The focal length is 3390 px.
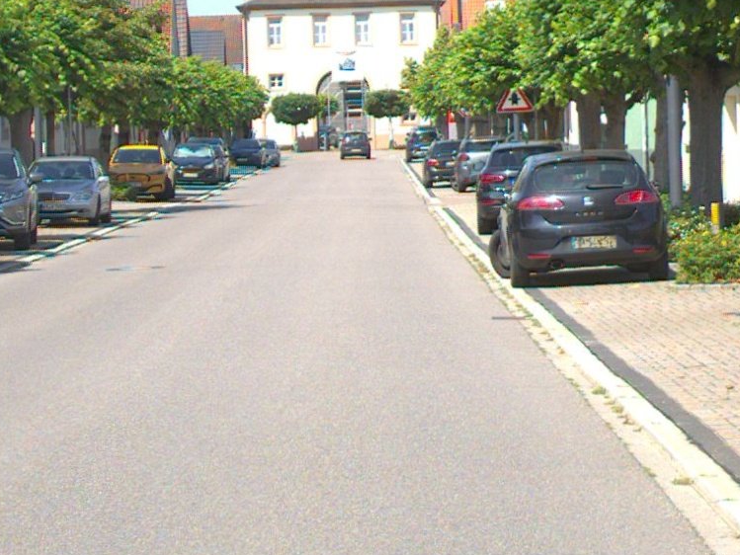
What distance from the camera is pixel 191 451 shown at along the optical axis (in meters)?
16.9

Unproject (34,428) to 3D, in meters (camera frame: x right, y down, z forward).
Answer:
(-1.83, 0.82, 18.48)

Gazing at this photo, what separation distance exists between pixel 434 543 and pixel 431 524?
39cm

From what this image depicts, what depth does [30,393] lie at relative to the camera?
2124cm

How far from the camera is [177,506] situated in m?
14.4

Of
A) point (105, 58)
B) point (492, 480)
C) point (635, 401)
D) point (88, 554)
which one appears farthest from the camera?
point (105, 58)

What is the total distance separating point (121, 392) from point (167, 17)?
5953 centimetres

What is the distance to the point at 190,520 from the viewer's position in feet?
45.6

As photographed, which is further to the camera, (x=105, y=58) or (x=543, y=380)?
(x=105, y=58)

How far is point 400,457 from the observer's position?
1654 cm

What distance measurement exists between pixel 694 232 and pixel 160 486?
25.4m

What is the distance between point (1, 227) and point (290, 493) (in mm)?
31188

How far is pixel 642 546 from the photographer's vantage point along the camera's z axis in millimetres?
13082

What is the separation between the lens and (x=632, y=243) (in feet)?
119

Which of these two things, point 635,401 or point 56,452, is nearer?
point 56,452

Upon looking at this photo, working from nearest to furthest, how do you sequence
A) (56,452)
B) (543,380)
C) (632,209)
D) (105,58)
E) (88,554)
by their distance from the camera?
(88,554)
(56,452)
(543,380)
(632,209)
(105,58)

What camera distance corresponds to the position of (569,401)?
65.7 feet

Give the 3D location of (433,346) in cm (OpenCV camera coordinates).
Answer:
(48, 52, 2605)

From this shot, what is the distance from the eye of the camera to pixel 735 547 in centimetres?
1303

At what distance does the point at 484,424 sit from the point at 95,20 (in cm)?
5579

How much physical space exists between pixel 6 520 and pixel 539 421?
5.52 meters

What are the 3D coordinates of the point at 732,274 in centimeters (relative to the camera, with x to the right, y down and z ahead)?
(360, -4, 3360)

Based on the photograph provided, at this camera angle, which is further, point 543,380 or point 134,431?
point 543,380
